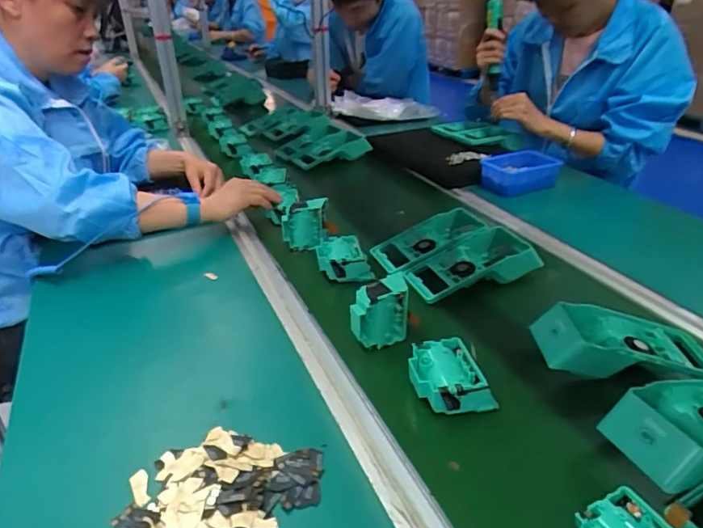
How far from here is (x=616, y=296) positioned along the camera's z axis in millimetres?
694

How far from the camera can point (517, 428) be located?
19.22 inches

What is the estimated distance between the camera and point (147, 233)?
0.83 meters

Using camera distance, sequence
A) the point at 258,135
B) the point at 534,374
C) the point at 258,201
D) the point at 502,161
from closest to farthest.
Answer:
1. the point at 534,374
2. the point at 258,201
3. the point at 502,161
4. the point at 258,135

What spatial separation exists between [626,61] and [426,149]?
1.675 ft

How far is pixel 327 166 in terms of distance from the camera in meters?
1.18

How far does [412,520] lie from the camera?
1.315 feet

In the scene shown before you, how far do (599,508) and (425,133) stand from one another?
1.09 meters

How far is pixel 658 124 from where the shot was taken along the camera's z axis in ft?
3.92

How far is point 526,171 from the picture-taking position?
1039mm

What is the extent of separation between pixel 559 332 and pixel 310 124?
39.96 inches

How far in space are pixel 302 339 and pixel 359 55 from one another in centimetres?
155.5

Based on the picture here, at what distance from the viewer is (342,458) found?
455mm

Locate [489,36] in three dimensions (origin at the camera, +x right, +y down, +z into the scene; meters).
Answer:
(0.341, -0.563, 1.234)

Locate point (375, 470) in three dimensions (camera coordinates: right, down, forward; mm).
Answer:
(21, 183, 442)

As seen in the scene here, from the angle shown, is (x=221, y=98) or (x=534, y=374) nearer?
(x=534, y=374)

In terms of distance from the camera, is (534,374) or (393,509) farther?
(534,374)

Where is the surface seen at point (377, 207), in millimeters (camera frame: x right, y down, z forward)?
(51, -111, 975)

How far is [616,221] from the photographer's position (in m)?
1.04

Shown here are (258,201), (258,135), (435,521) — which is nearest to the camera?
(435,521)

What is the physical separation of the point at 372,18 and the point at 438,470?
1.70 metres

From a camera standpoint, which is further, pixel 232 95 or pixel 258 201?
pixel 232 95

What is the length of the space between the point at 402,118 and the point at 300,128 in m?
0.39
